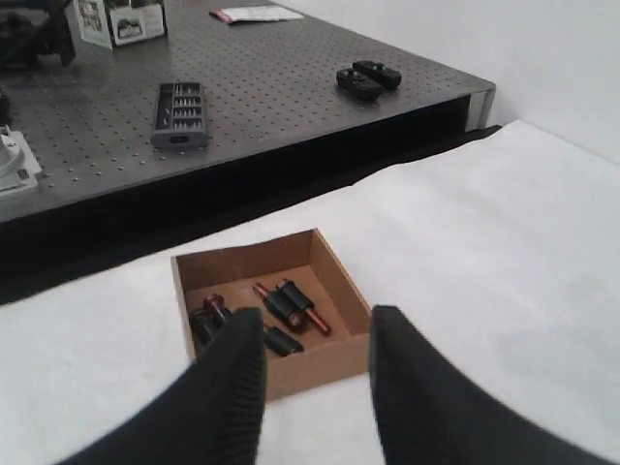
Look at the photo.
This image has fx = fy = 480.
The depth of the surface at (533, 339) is 44.7 centimeters.
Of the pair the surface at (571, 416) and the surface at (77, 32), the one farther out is the surface at (77, 32).
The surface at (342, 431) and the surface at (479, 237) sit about 30.2 centimeters from each other.
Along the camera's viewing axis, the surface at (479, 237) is 57.0 centimeters out.
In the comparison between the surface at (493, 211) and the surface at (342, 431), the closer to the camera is the surface at (342, 431).
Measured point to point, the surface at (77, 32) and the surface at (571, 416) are 104.8 centimeters apart.
